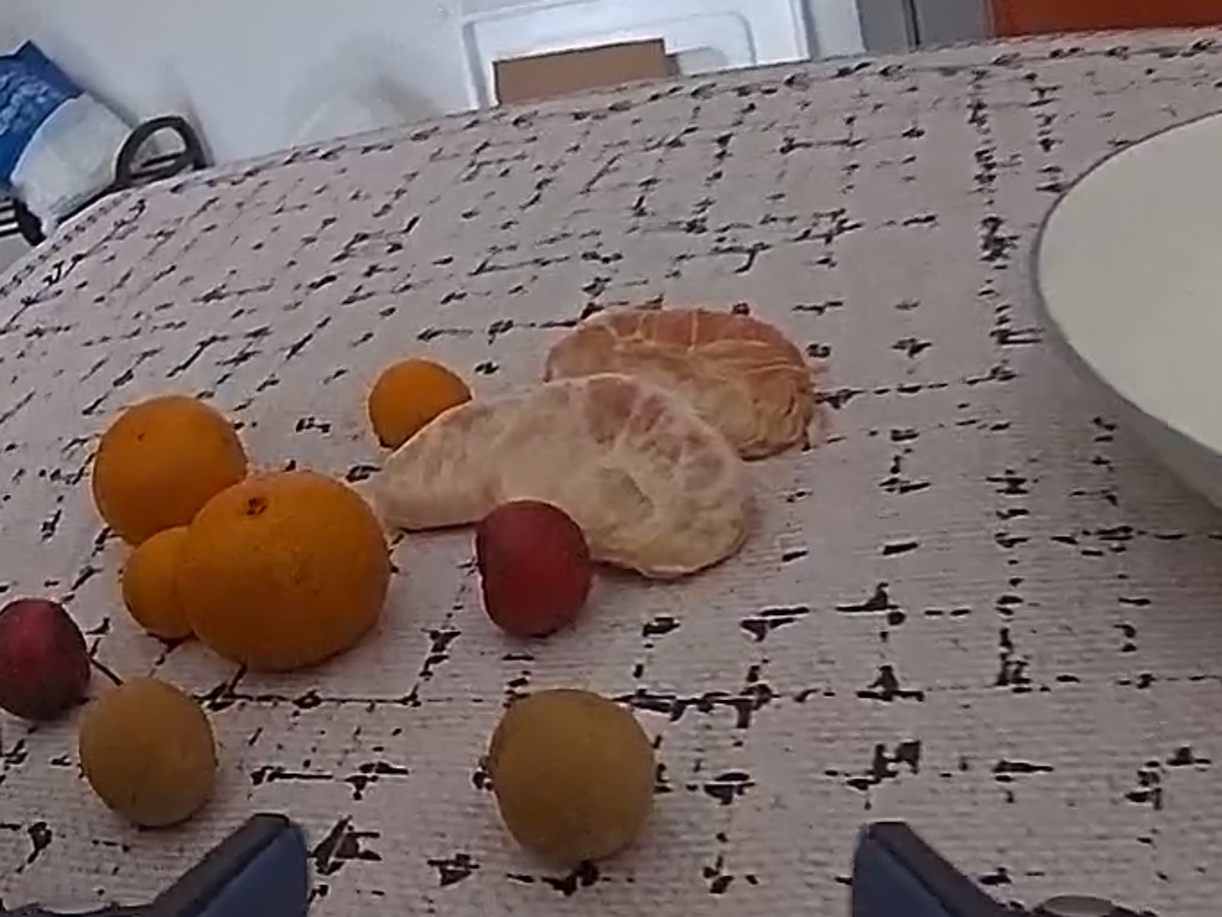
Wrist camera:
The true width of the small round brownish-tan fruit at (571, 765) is 1 inch.
